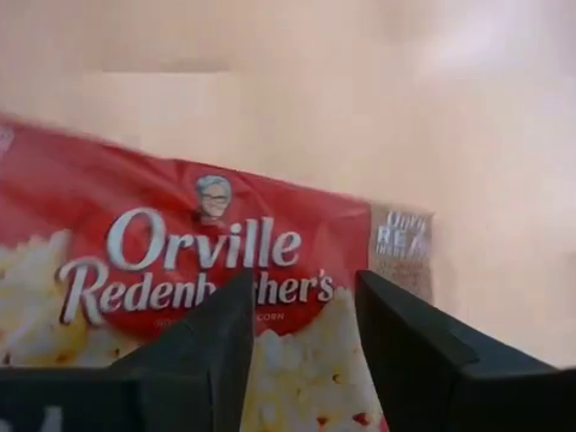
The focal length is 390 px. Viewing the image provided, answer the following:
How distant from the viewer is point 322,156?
0.130 meters

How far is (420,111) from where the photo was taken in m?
0.146

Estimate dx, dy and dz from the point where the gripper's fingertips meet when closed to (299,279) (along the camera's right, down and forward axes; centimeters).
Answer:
(-0.3, -0.1, 0.2)

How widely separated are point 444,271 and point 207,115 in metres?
0.093

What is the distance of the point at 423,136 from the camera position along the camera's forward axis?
5.64 inches

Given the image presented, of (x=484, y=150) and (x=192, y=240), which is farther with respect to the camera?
(x=484, y=150)

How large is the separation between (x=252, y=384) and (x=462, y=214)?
9.2 cm

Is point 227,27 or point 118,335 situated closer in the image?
point 118,335

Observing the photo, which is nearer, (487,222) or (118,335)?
(118,335)

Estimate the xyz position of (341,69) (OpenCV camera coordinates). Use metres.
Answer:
(0.019, -0.053, 0.141)

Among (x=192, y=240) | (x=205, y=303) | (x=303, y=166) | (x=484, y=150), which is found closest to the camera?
(x=205, y=303)

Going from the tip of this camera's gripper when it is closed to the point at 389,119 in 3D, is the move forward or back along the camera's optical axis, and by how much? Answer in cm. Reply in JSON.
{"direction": "forward", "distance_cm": 3.2}

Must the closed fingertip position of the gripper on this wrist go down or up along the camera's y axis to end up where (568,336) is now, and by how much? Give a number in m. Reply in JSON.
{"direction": "down", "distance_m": 0.023}

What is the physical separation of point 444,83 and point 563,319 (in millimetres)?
96

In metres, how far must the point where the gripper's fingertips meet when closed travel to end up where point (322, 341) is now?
0.017

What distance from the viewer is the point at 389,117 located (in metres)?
0.141

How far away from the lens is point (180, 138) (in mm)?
118

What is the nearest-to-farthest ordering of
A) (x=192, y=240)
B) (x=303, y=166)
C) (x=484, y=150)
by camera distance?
(x=192, y=240) < (x=303, y=166) < (x=484, y=150)

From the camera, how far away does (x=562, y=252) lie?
14.7 centimetres

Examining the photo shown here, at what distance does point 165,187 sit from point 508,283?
0.119m

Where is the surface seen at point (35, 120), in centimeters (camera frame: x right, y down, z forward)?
(-7.2, -2.7, 10.8)

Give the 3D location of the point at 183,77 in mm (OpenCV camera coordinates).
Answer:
(-34, -44, 123)

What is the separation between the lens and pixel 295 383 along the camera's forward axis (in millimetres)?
106

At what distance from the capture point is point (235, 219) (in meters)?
0.110

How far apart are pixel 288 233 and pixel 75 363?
0.064 meters

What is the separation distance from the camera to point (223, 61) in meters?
0.129

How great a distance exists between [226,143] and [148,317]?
5.7 cm
